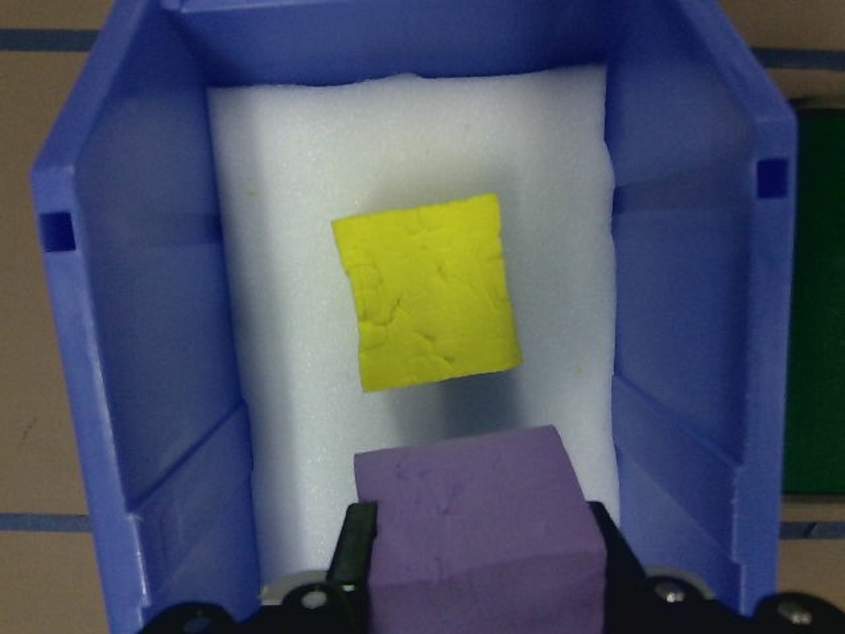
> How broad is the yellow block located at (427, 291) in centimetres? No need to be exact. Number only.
5
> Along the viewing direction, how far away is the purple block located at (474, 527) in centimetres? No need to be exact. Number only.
14
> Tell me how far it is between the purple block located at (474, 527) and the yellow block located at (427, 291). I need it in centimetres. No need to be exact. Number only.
9
